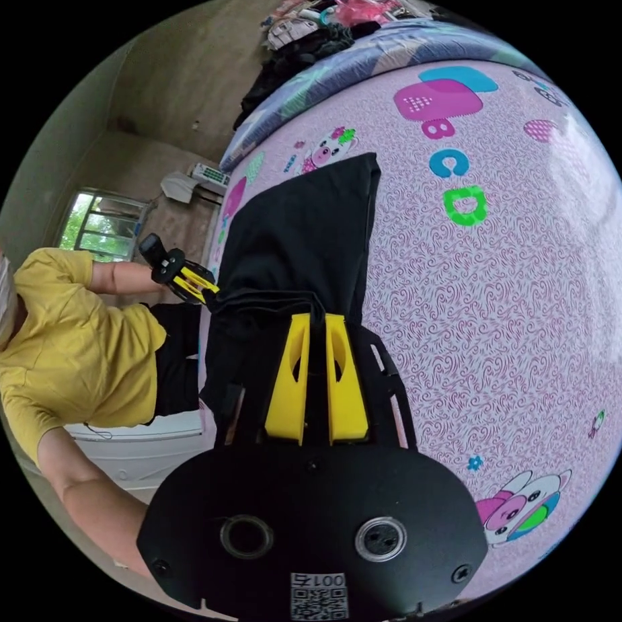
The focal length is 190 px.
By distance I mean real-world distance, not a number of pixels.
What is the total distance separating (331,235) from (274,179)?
0.990 ft

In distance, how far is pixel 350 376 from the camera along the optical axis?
77 millimetres

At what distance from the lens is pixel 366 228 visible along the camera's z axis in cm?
17.5

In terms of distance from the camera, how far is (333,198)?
0.656ft

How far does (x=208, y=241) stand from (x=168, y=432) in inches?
99.82

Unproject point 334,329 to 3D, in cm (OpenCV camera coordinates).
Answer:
(1.3, 1.0, 10.5)

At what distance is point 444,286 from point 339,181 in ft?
0.545

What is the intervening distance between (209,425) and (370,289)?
1.938ft

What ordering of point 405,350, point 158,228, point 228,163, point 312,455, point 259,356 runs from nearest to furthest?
point 312,455, point 259,356, point 405,350, point 228,163, point 158,228

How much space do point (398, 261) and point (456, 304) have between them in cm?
7.0

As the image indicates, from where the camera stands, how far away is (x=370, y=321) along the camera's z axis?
7.49 inches

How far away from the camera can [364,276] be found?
0.197 metres

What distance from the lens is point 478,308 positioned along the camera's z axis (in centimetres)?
12.2

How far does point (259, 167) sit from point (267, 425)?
23.78 inches

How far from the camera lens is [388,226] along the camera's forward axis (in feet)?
0.609

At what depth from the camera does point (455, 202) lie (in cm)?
13.6

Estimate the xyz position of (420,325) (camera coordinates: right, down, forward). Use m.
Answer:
(0.100, 0.013, 0.156)

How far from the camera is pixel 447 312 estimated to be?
14.1 centimetres

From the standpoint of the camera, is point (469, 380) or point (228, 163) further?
point (228, 163)

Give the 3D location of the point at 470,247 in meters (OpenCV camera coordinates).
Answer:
(0.142, -0.059, 0.128)

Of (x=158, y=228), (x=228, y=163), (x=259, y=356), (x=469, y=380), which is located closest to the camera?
(x=259, y=356)

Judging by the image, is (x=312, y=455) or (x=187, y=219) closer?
(x=312, y=455)
